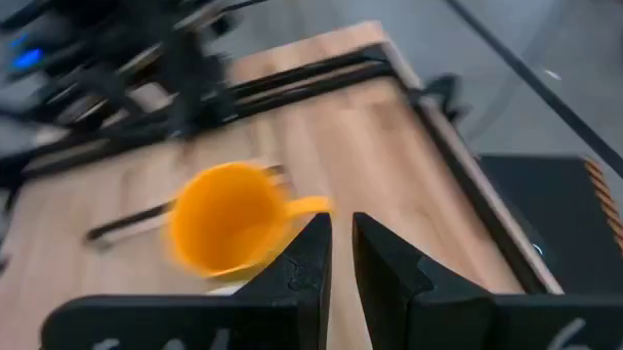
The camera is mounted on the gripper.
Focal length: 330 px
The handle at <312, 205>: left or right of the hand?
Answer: left
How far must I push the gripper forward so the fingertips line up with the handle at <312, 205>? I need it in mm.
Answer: 142
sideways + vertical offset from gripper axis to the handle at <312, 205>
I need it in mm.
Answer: left 12 / down 64
